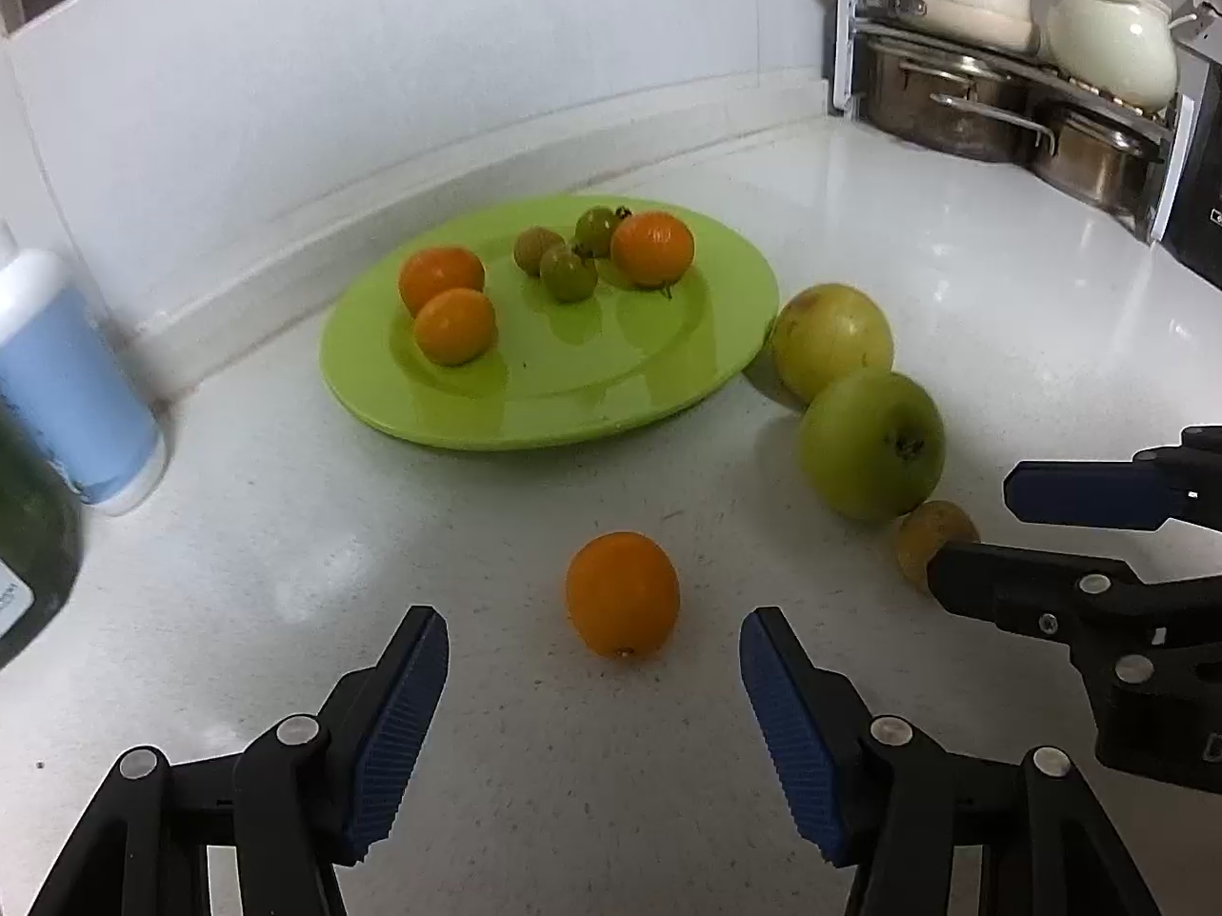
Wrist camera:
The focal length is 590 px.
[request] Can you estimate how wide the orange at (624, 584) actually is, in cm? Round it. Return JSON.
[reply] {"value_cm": 3}
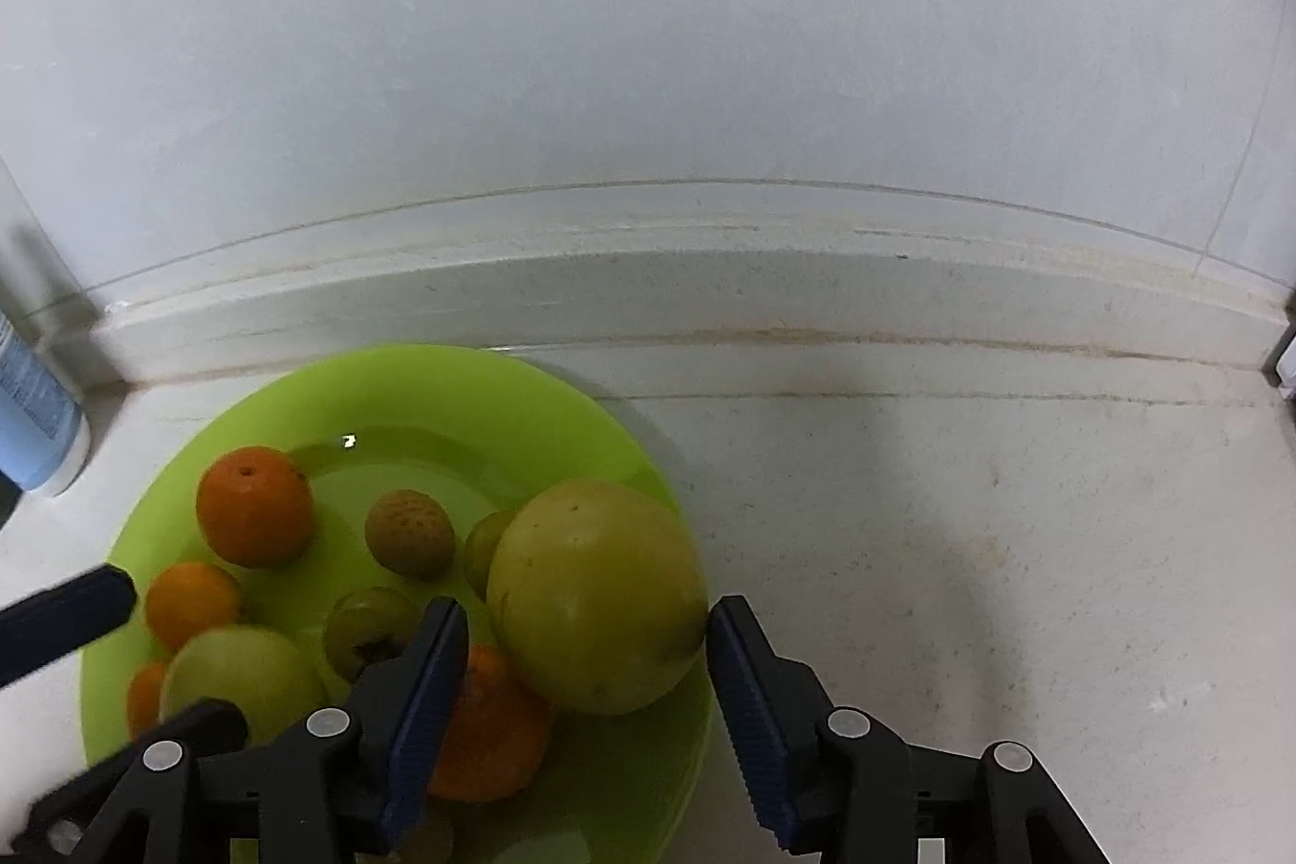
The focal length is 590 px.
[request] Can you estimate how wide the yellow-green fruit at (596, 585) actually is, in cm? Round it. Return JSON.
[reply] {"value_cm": 5}
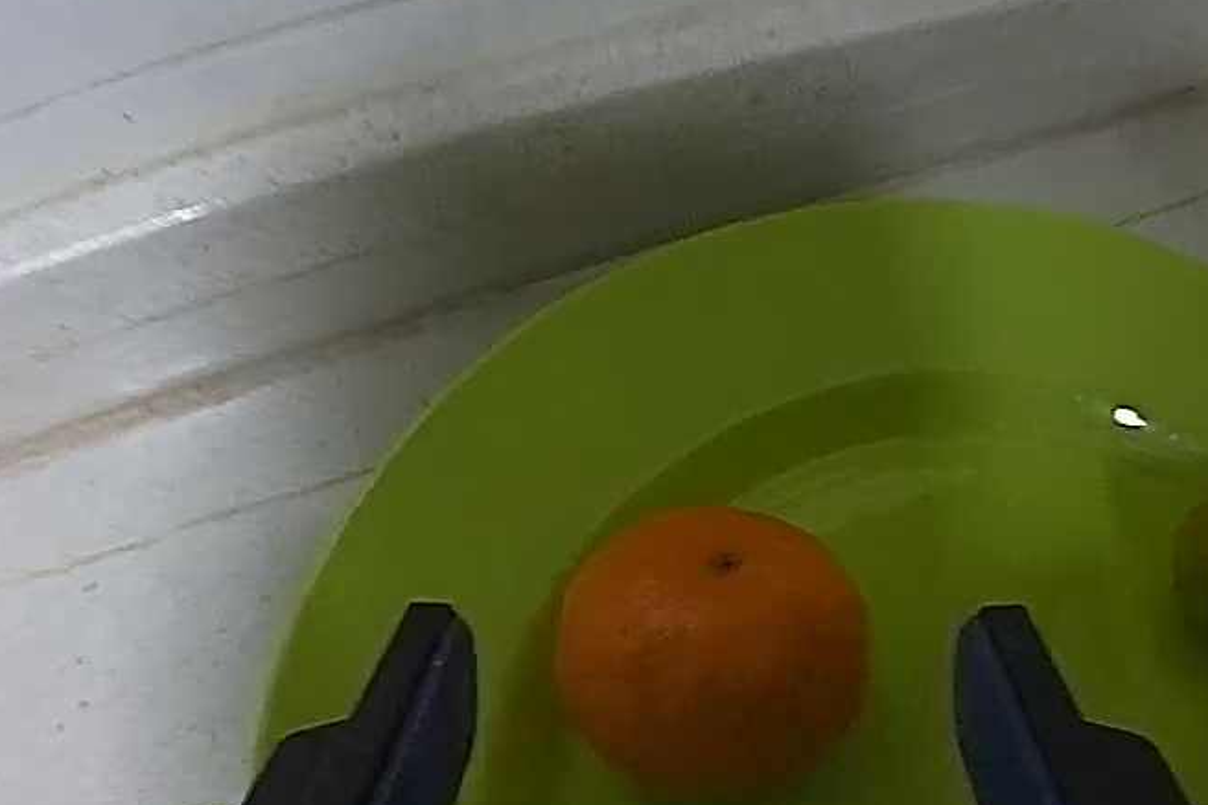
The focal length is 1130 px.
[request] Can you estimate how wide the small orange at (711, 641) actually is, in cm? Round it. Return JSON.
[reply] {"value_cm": 4}
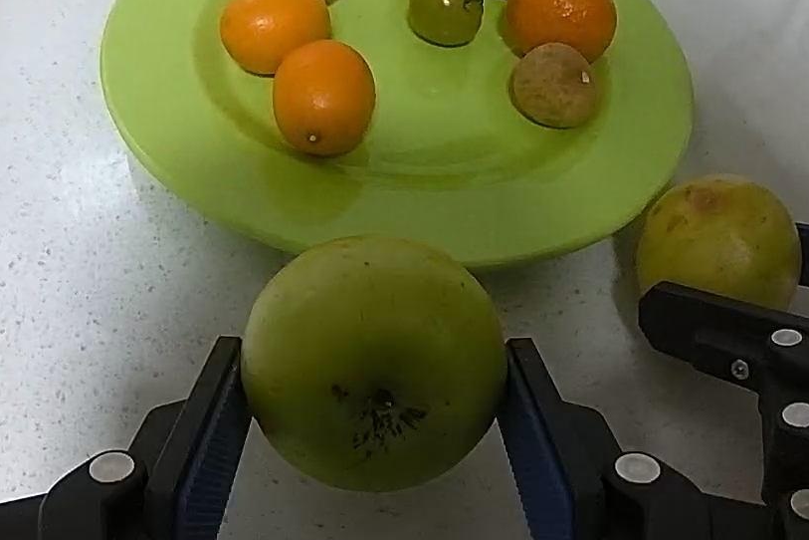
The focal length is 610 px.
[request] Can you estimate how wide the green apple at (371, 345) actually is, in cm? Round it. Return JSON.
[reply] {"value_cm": 5}
